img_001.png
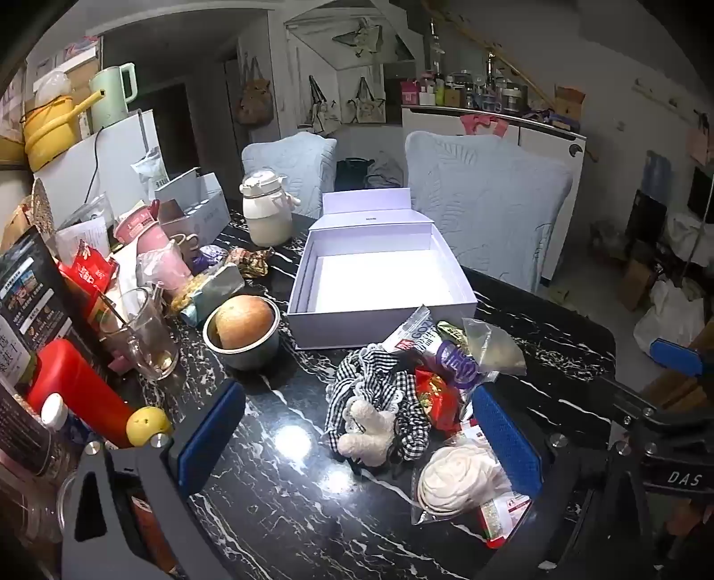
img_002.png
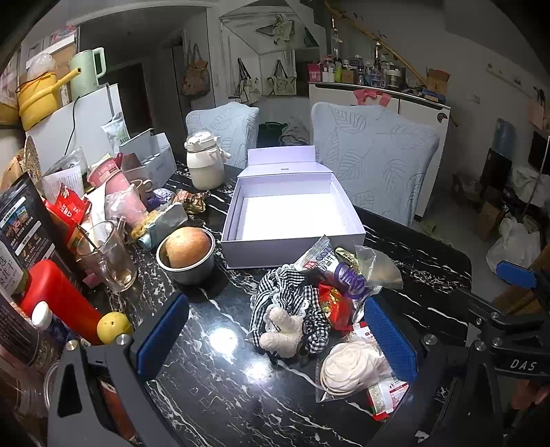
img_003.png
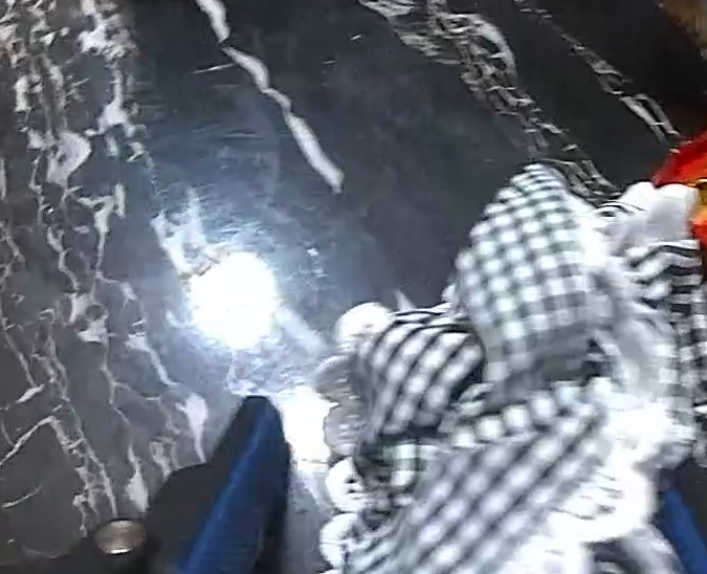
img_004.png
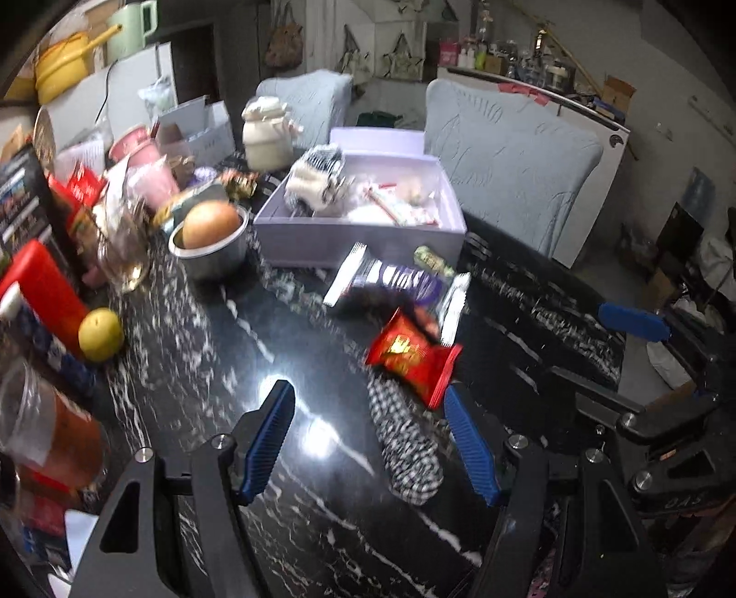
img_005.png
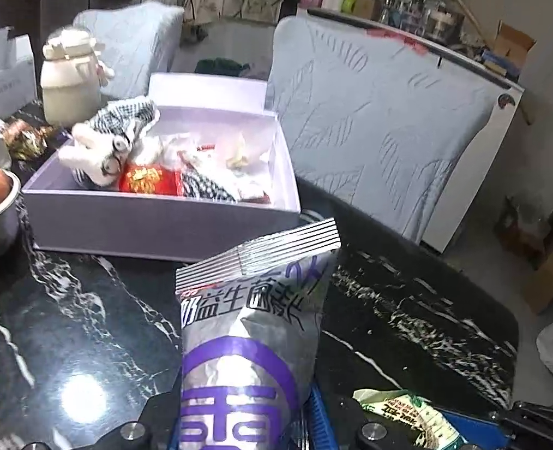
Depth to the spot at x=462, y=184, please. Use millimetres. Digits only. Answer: 1411
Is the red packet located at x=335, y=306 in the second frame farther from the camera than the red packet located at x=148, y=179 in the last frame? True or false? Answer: False.
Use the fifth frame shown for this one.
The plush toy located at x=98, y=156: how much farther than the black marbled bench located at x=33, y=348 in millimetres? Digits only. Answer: 106
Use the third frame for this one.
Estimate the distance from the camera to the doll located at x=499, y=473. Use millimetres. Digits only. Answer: 92
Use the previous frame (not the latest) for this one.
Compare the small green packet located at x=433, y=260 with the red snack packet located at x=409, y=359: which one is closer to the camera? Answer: red snack packet
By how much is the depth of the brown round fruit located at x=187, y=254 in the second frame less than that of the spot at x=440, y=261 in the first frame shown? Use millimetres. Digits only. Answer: 149
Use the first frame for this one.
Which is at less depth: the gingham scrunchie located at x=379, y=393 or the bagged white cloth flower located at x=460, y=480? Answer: bagged white cloth flower
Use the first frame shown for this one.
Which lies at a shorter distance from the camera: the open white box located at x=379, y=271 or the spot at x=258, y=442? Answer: spot at x=258, y=442
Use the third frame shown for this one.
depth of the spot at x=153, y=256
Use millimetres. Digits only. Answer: 153
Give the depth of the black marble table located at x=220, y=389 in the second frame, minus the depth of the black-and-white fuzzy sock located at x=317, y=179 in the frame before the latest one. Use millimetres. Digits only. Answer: -128
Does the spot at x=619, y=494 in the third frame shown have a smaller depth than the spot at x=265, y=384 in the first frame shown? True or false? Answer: True.
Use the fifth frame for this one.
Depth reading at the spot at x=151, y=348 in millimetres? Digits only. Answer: 191
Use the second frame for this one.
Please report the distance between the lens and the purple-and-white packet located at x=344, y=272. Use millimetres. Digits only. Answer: 251
